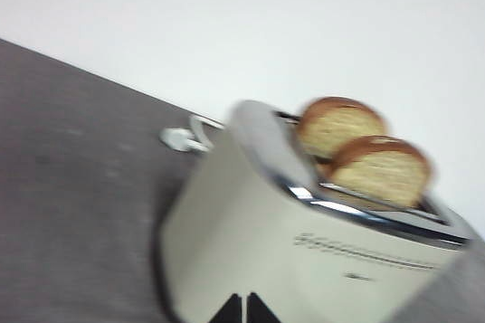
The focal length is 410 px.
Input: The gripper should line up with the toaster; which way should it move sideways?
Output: Right.
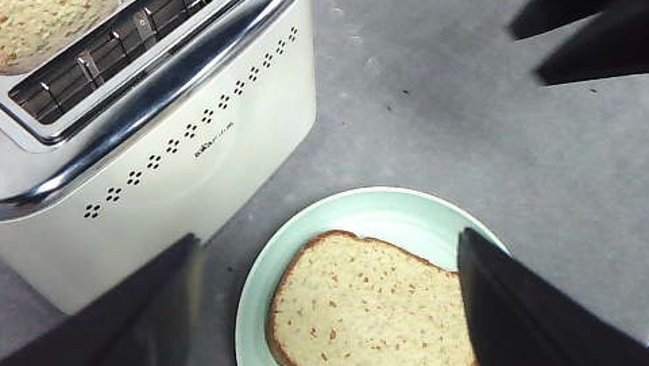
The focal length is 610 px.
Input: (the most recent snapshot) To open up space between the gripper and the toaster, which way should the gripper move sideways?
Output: Right.
